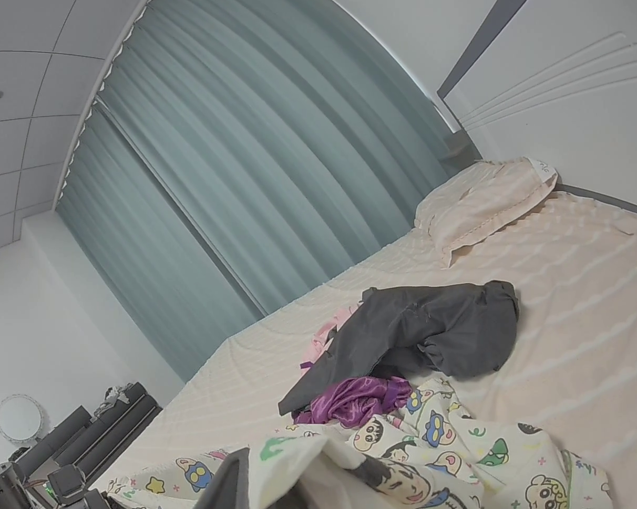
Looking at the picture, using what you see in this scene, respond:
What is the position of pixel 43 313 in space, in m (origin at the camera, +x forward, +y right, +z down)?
(1.953, -2.968, 0.508)

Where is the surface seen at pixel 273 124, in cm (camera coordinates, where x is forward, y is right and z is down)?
(166.8, -24.8, -82.5)

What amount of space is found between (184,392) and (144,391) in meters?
1.55

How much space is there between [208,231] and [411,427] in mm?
1953

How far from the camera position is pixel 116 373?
225.8 centimetres

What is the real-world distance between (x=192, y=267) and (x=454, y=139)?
6.638 feet

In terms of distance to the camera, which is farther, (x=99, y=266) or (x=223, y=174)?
(x=99, y=266)

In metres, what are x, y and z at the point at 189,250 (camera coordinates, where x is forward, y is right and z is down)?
(2.071, -1.039, -0.062)

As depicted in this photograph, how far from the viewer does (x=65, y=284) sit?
2090mm

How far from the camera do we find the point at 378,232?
173.1 cm

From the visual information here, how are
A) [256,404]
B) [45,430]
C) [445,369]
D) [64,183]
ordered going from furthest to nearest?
[64,183] > [45,430] > [256,404] > [445,369]

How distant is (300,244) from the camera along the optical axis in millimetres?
1862

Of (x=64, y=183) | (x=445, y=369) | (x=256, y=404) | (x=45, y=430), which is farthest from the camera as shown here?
(x=64, y=183)

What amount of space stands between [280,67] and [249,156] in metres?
0.60

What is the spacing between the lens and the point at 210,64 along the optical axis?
161.2cm

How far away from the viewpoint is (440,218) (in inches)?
33.83

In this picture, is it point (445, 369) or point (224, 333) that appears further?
point (224, 333)

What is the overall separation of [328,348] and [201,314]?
195.4 cm

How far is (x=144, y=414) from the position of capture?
206.0cm

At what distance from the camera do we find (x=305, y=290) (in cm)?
194.6

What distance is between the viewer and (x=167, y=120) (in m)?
1.79

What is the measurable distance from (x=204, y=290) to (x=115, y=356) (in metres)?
1.35

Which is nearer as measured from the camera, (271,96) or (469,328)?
(469,328)
